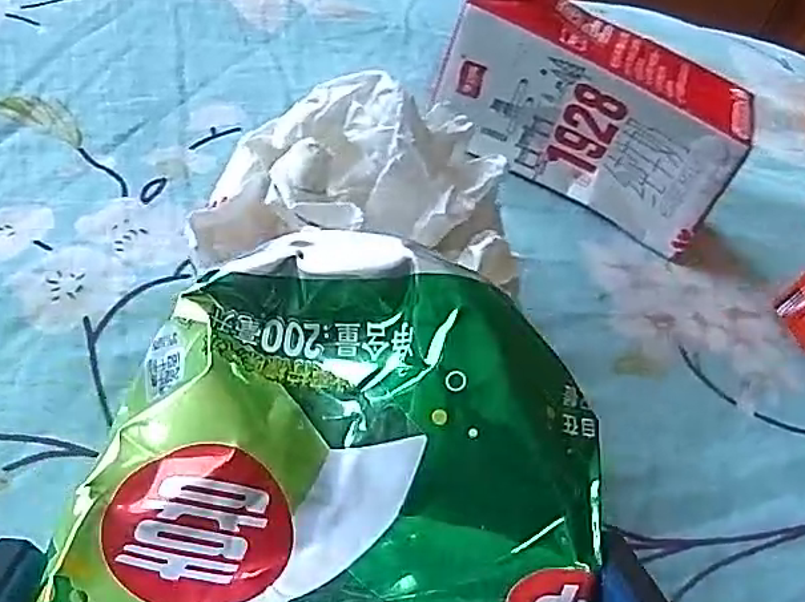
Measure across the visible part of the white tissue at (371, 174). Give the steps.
Physical size ≈ 5.3 cm
Endpoints: (226, 164), (496, 184)
Size in pixels = √((496 - 226)² + (184 - 164)²) = 271 px
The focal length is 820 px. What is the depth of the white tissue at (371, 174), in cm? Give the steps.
Distance = focal length · physical size / size in pixels = 820 · 5.3 / 271 = 16.0 cm
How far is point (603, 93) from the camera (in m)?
0.201
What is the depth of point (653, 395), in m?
0.188
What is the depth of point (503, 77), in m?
0.212
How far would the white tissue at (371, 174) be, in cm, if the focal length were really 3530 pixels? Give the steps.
Distance = focal length · physical size / size in pixels = 3530 · 5.3 / 271 = 69.0 cm
